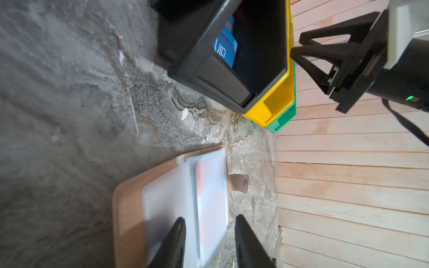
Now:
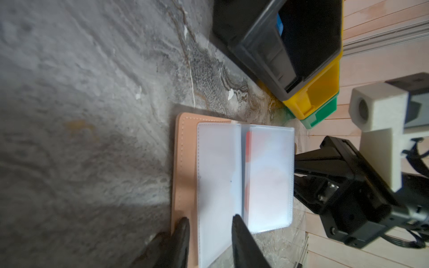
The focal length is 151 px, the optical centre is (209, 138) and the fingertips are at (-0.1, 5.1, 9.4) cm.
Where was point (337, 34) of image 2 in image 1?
[283, 55]
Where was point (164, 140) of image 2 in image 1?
[96, 179]
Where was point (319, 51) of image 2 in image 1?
[269, 69]
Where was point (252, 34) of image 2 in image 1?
[188, 65]
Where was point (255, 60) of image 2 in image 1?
[200, 85]
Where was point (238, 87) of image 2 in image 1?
[193, 105]
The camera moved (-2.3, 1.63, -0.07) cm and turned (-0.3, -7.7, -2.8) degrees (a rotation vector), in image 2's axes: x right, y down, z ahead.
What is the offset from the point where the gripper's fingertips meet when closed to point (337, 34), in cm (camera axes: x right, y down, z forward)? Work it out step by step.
In image 1: (283, 55)
Lens distortion: small
With the camera's turn undone = (283, 55) rotated by (0.3, 7.7, 2.8) degrees = (315, 52)
Disparity in x = 315 - 337 = -22 px
Pixels from centre = 315 - 209 = 106 px
Depth = (focal length * move right - pixels from centre * move ahead) / disparity = (151 * (-2.3) - 106 * (-0.07)) / (-22) = (-347.3 - (-7.42)) / (-22) = -339.88 / (-22) = 15.4 cm
Right of the camera ≈ 13.1 cm
Down from the camera ≈ -9.9 cm
Offset = (right, down, depth) - fingertips = (13.1, -9.9, 15.4) - (-0.1, 5.1, 9.4) = (13.2, -15.0, 6.0) cm
Between the fingers? no
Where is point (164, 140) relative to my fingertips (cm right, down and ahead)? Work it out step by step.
In image 1: (96, 179)
Lens distortion: small
With the camera's turn undone = (96, 179) rotated by (0.3, 7.7, 2.8) degrees = (123, 170)
Disparity in x = 123 - 164 = -41 px
Pixels from centre = 123 - 209 = -86 px
Depth = (focal length * move right - pixels from centre * move ahead) / disparity = (151 * (-2.3) - (-86) * (-0.07)) / (-41) = (-347.3 - 6.02) / (-41) = -353.32 / (-41) = 8.6 cm
Right of the camera = (x - centre x) * depth / focal length = (164 - 209) * 8.6 / 151 = -2.6 cm
Down from the camera = (y - centre y) * depth / focal length = (140 - 138) * 8.6 / 151 = 0.1 cm
Offset = (right, down, depth) - fingertips = (-2.6, 0.1, 8.6) - (-0.1, 5.1, 9.4) = (-2.5, -5.0, -0.8) cm
Between the fingers? no
